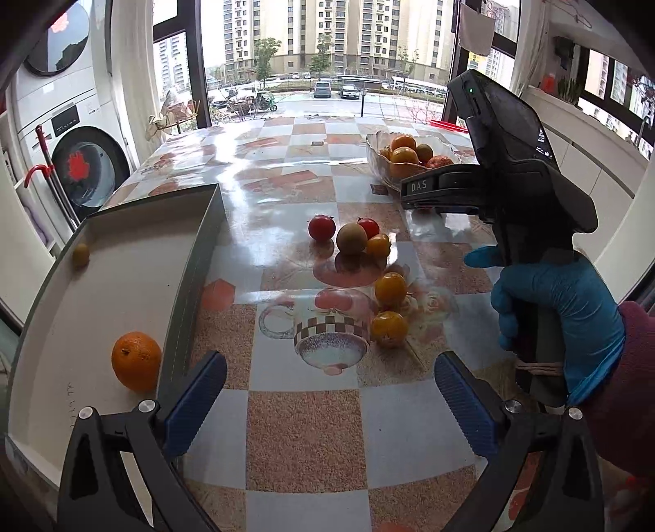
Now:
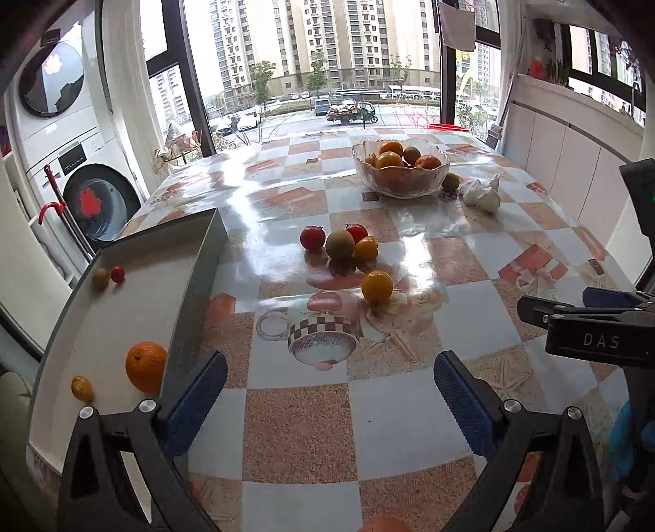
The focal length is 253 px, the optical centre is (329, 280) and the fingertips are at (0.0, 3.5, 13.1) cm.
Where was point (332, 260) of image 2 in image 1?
[340, 253]
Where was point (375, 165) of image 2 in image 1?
[390, 158]
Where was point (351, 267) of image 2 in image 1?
[361, 263]
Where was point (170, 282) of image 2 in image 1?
[162, 261]
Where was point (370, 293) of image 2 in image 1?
[384, 296]
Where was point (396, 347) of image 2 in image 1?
[406, 354]
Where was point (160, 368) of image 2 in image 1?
[153, 364]
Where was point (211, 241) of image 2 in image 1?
[210, 220]
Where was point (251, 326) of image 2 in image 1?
[252, 320]
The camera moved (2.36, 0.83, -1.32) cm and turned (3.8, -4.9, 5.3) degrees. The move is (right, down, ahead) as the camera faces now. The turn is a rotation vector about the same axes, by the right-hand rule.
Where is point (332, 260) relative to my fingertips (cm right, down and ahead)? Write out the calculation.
Match in image 1: (340, 253)
Lens distortion: small
With the camera's turn undone = (340, 253) rotated by (-3.8, 4.9, -5.3) degrees = (360, 268)
Disparity in x = 360 − 332 = 28 px
Pixels from centre = 360 − 329 = 31 px
Depth = (focal length × move right − pixels from centre × move ahead) ÷ disparity = (253 × 2.36 − 31 × (-1.32)) ÷ 28 = (597.08 − (-40.92)) ÷ 28 = 638 ÷ 28 = 22.8 cm
Right of the camera = (x − centre x) × depth ÷ focal length = (332 − 329) × 22.8 ÷ 253 = 0.3 cm
Down from the camera = (y − centre y) × depth ÷ focal length = (260 − 280) × 22.8 ÷ 253 = -1.8 cm
Offset = (right, down, depth) − fingertips = (0.3, -1.8, 22.8) − (0.0, 3.5, 13.1) = (0.3, -5.3, 9.7) cm
Is that point where the fingertips would close? no
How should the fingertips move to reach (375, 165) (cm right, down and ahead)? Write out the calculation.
Match in image 1: (390, 158)
Lens distortion: significant, but it mostly cancels in the depth
With the camera's turn undone = (390, 158) rotated by (-3.8, 4.9, -5.3) degrees = (400, 170)
Disparity in x = 400 − 375 = 25 px
Pixels from centre = 400 − 329 = 71 px
Depth = (focal length × move right − pixels from centre × move ahead) ÷ disparity = (253 × 2.36 − 71 × (-1.32)) ÷ 25 = (597.08 − (-93.72)) ÷ 25 = 690.8 ÷ 25 = 27.6 cm
Right of the camera ≈ 5.5 cm
Down from the camera ≈ -13.7 cm
Offset = (right, down, depth) − fingertips = (5.5, -13.7, 27.6) − (0.0, 3.5, 13.1) = (5.5, -17.2, 14.5) cm
Is that point where the fingertips would close? no
